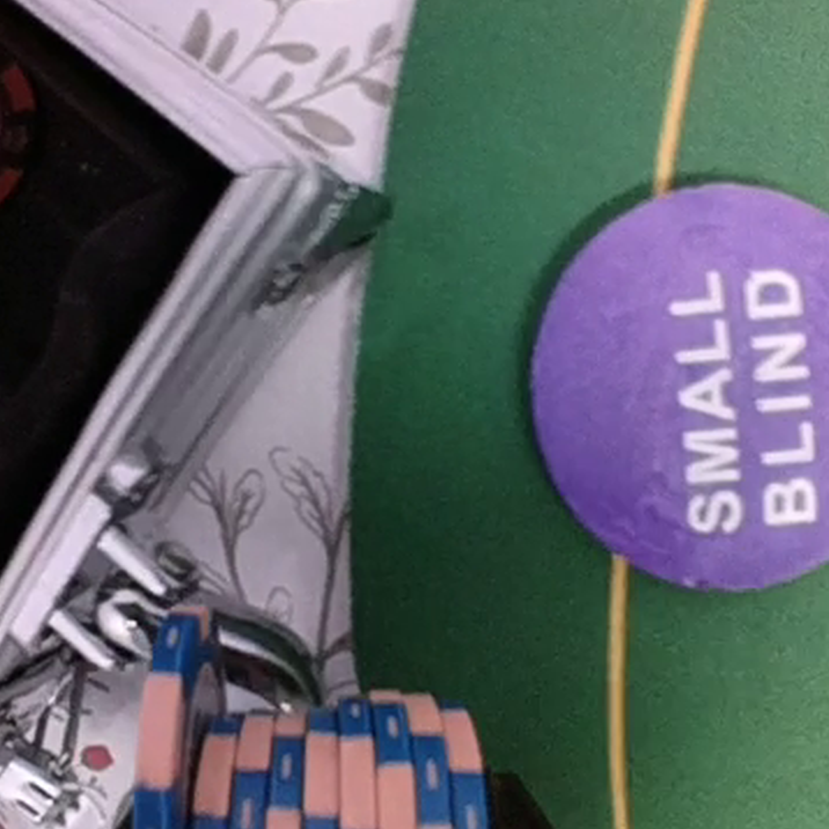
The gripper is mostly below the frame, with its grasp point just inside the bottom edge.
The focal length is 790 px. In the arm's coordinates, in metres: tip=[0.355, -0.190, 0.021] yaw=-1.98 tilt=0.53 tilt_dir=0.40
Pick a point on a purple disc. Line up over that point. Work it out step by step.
Purple disc: pixel (725, 353)
Where the gripper would land: (379, 755)
Offset right in the picture ≈ 0.043 m
Offset up in the picture ≈ 0.059 m
Picture right, in the arm's axes = (cos(yaw), sin(yaw)) = (cos(-1.98), sin(-1.98)) = (-0.398, -0.917)
Picture up, in the arm's axes = (-sin(yaw), cos(yaw)) = (0.917, -0.398)
Move = offset right × picture right + offset up × picture up = 0.043 × (-0.398, -0.917) + 0.059 × (0.917, -0.398) = (0.037, -0.063) m
Goal = tip + move = (0.355, -0.190) + (0.037, -0.063) = (0.392, -0.253) m
Distance to move = √(0.037² + (-0.063)²) = 0.073 m
Already lined up (within 0.02 m)? 0.073 ≥ 0.02, so no
